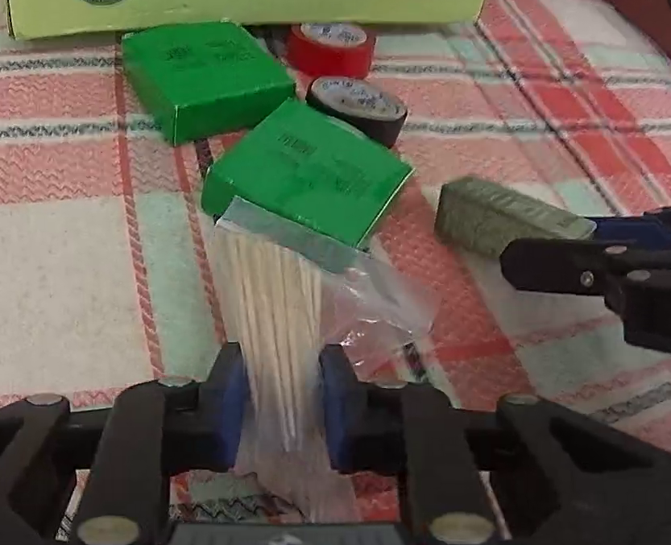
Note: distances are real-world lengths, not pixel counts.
What's the as-the-crow-flies distance from the spot at pixel (421, 199) to the spot at pixel (126, 328)? 0.138 metres
Please report the distance between the lens and the spot at pixel (179, 433). 0.097 metres
Between the spot at pixel (6, 460) and the spot at pixel (126, 328), what's closest to the camera? the spot at pixel (6, 460)
What's the 3D distance the spot at pixel (179, 433) to the spot at pixel (457, 291)? 0.152 metres
Estimate, in the real 3D scene, the distance from the spot at pixel (187, 80) to the spot at pixel (6, 460). 0.195 metres
Give the depth of the spot at pixel (421, 199) relative to the camera. 0.258 metres
